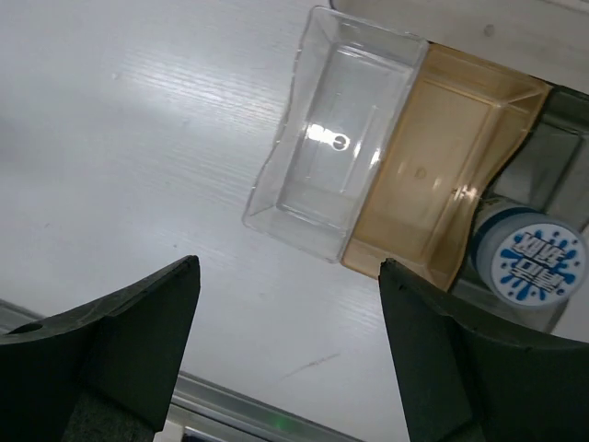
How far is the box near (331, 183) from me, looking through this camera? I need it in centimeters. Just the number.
32.0

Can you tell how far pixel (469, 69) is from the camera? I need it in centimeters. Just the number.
24.3

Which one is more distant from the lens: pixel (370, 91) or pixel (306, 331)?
pixel (306, 331)

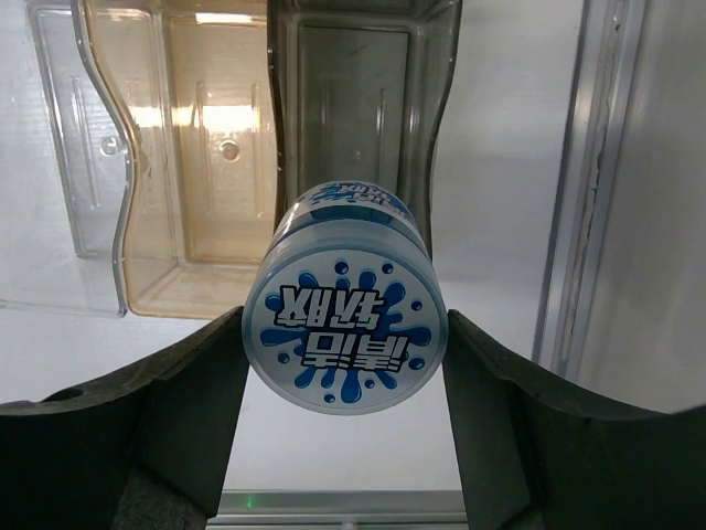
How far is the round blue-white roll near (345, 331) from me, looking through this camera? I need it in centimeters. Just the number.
12.2

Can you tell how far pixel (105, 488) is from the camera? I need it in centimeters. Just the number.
6.6

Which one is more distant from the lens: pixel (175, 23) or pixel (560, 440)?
pixel (175, 23)

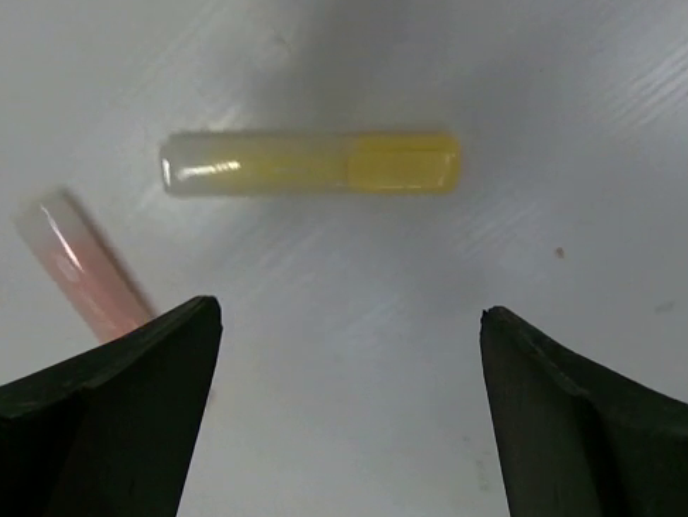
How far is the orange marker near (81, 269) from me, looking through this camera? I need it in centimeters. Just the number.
24.0

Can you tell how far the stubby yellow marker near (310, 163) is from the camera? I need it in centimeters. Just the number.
22.1

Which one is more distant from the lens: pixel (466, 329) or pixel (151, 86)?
pixel (466, 329)

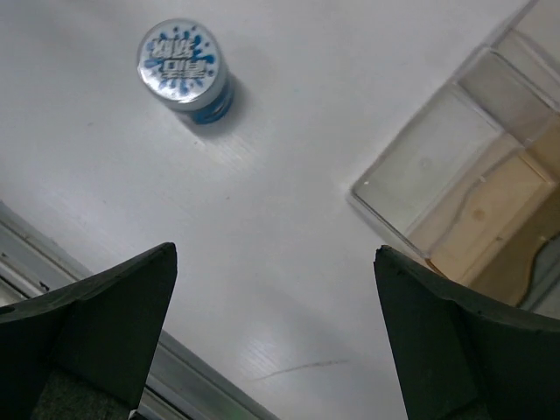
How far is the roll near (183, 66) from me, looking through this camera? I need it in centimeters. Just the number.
25.3

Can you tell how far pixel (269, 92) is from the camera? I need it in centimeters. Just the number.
32.5

